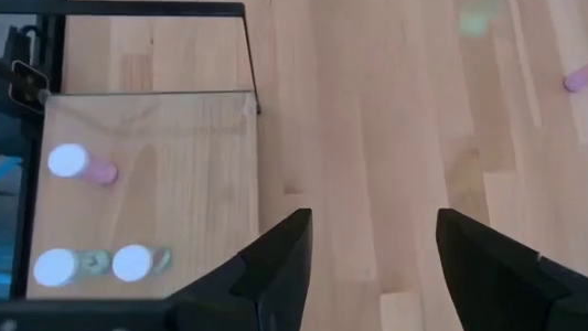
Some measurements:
Input: Is the small bottle at x=141, y=260 on the left or right of the gripper as seen in the photo? Answer in a sentence.
Output: In the photo, the small bottle at x=141, y=260 is found to the left of the gripper.
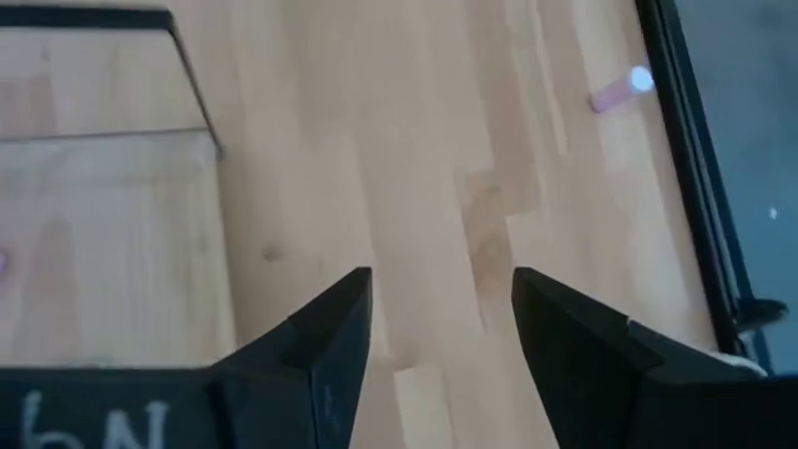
Input: Is the small bottle at x=632, y=85 on the left or right of the gripper as seen in the photo? Answer in a sentence.
Output: In the photo, the small bottle at x=632, y=85 is found to the right of the gripper.
